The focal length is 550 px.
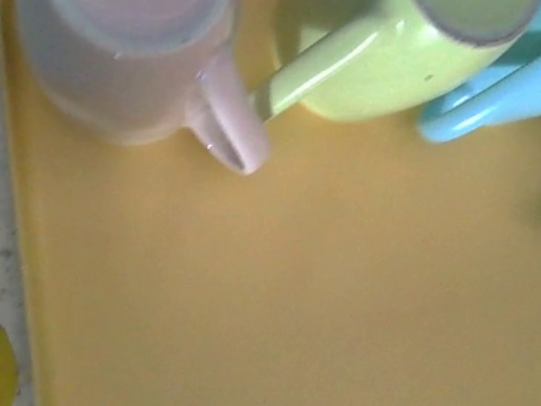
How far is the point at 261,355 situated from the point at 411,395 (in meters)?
0.081

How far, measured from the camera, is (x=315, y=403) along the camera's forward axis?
0.270 meters

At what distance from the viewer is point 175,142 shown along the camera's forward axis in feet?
0.825

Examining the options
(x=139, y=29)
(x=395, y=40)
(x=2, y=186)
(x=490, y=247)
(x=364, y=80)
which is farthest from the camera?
(x=490, y=247)

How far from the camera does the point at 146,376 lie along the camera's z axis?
24.8cm

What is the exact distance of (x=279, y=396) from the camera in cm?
26.5

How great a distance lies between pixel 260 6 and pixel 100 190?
11.6 cm

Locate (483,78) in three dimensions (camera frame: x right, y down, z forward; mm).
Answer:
(96, -56, 243)

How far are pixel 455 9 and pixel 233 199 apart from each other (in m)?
0.130

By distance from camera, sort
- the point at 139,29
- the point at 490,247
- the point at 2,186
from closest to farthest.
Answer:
the point at 139,29 → the point at 2,186 → the point at 490,247

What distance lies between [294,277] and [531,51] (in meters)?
0.145

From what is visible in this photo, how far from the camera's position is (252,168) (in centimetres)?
21.9

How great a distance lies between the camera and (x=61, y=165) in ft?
0.779

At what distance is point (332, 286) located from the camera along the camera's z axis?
0.896ft

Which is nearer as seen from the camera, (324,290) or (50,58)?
(50,58)

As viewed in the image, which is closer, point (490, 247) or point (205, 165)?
point (205, 165)

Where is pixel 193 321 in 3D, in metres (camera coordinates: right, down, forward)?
(-0.034, 0.053, 0.254)

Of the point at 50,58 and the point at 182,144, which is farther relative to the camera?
the point at 182,144

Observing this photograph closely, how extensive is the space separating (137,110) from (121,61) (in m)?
0.034

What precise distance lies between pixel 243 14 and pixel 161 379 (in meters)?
0.171

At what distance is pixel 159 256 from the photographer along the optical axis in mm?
250

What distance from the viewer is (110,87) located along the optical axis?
0.165 metres

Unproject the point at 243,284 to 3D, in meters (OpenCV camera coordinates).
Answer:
(-0.012, 0.037, 0.261)
